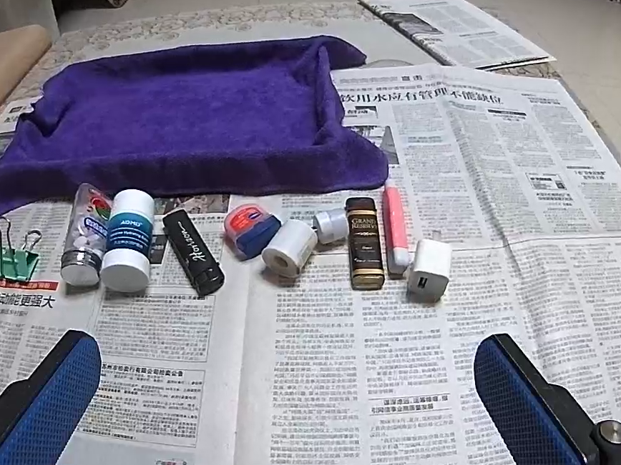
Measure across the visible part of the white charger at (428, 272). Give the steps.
Actual size ≈ 4.4 cm
Endpoints: (422, 302), (436, 240)
Apparent size = √((436 − 422)² + (302 − 240)²) = 64 px
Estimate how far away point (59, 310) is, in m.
0.296
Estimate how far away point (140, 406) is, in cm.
24.6
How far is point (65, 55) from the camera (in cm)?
62.0
